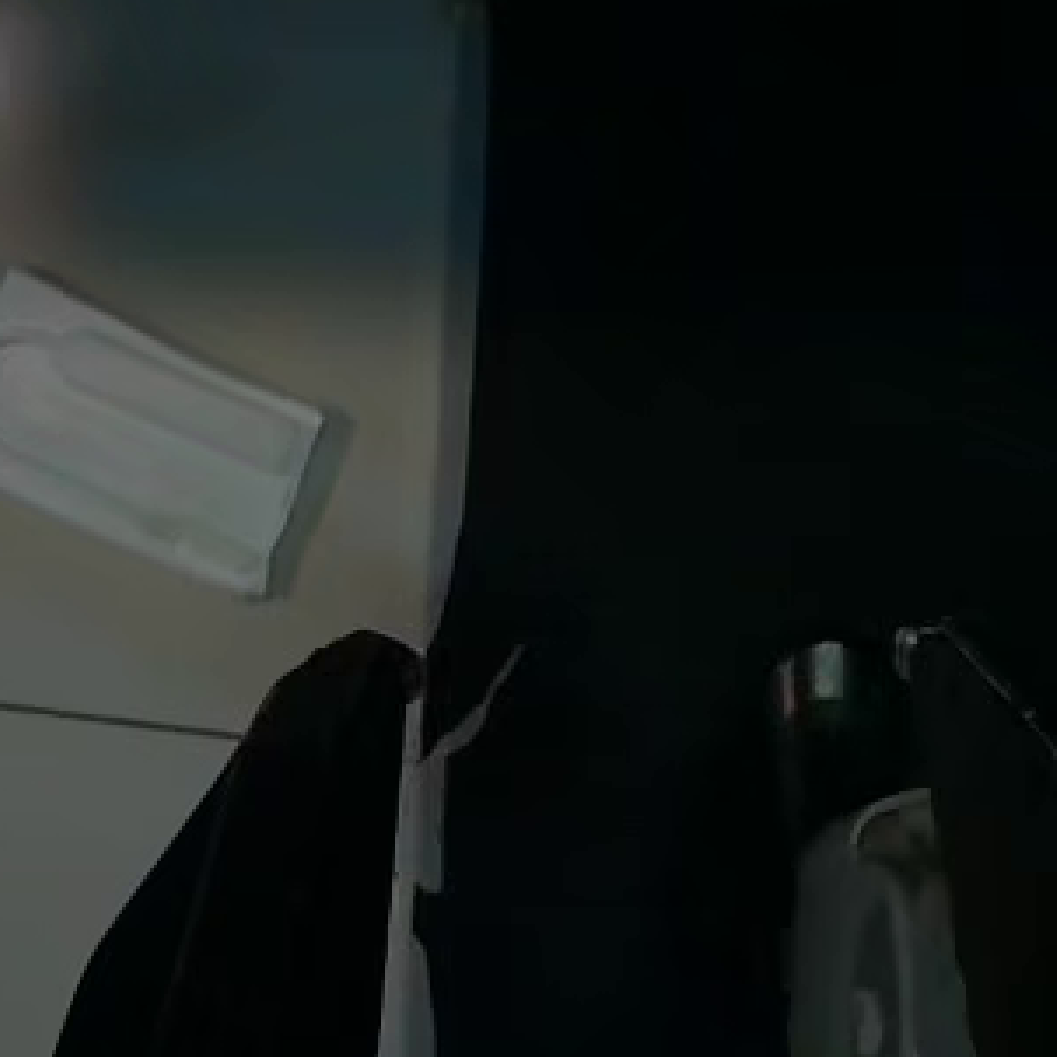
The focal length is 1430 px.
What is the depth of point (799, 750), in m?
0.66
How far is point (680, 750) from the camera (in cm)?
68.1
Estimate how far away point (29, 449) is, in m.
0.70
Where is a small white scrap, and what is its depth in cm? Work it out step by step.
Location: (68, 411)
Endpoints: (81, 524), (159, 344)
Span in the image = sqrt((159 - 81)^2 + (524 - 344)^2) = 196 px
Physical span: about 9.7 cm
Depth = focal length * physical span / span in the image = 1430 * 9.7 / 196 = 70.8 cm
